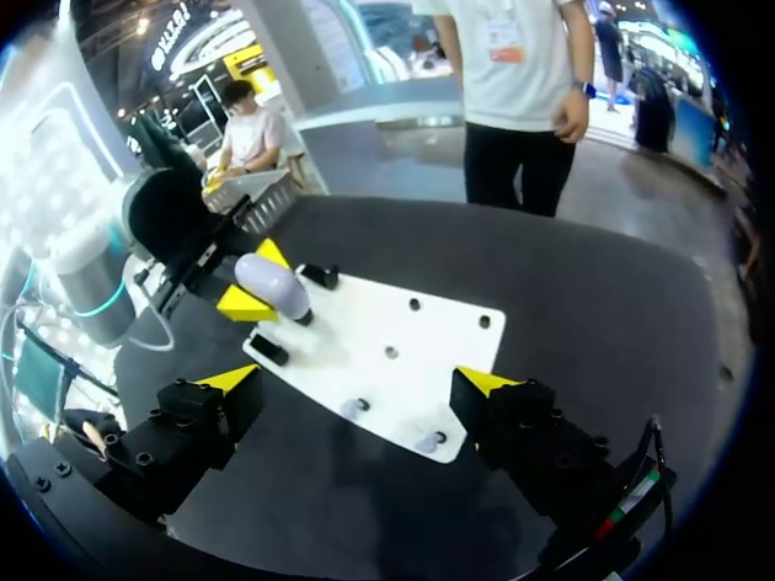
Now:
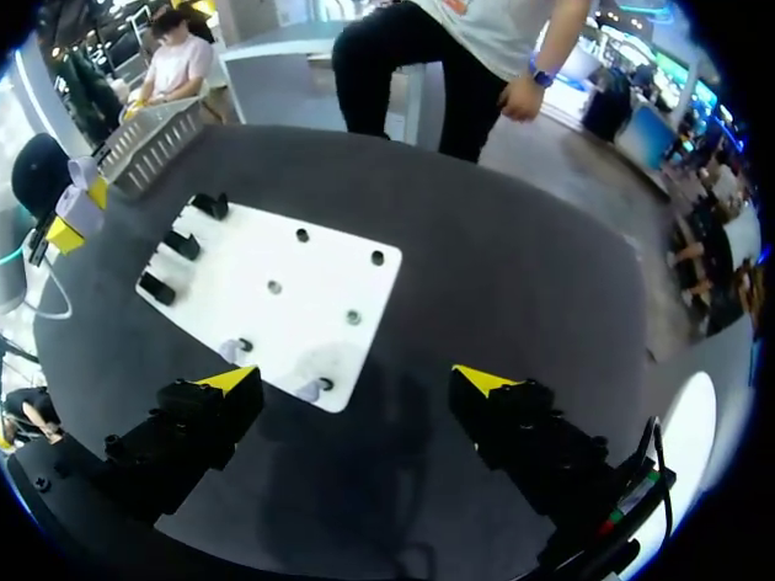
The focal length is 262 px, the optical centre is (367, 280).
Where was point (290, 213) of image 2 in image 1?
[398, 282]
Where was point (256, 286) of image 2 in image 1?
[374, 351]
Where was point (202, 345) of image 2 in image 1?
[318, 405]
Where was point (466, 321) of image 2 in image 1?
[563, 372]
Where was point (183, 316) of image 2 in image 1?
[298, 377]
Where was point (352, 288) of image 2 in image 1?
[463, 350]
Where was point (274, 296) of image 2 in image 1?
[392, 360]
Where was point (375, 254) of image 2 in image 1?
[483, 318]
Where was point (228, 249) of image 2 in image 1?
[342, 317]
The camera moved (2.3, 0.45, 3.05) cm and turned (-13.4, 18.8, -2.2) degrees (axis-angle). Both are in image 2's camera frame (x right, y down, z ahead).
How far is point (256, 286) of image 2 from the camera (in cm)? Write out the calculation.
In image 1: (374, 351)
Lens distortion: too large to triangulate
Estimated depth ≈ 23.7 cm
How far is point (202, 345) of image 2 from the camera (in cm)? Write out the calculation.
In image 1: (318, 405)
Lens distortion: too large to triangulate
Estimated depth ≈ 21.6 cm
